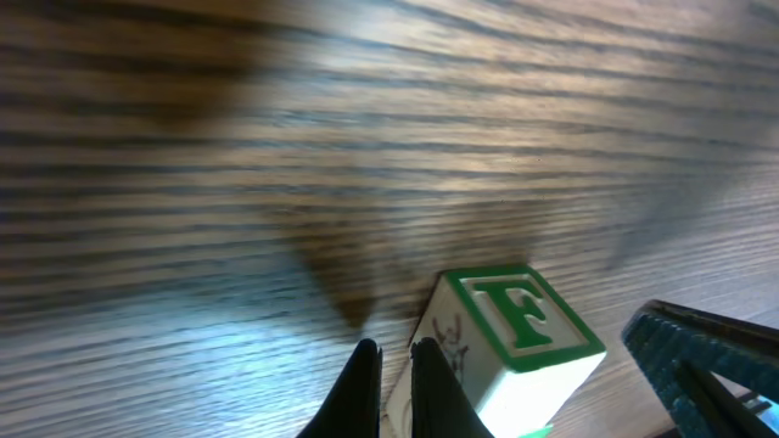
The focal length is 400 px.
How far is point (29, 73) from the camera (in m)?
0.045
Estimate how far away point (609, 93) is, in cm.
8.2
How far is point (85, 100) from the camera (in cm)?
4.9
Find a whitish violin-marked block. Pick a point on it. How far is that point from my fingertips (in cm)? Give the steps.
Where the fingertips would meet: at (387, 359), depth ~ 9.5 cm
Whitish violin-marked block: at (523, 348), depth ~ 8.2 cm
Ahead = object depth - fingertip depth = 8.2 - 9.5 = -1.3 cm
Right of the fingertips ~ 2.8 cm
Down from the fingertips ~ -0.7 cm
Distance = sqrt(ahead**2 + right**2 + down**2) = sqrt((-1.3)**2 + 2.8**2 + (-0.7)**2) = 3.2 cm
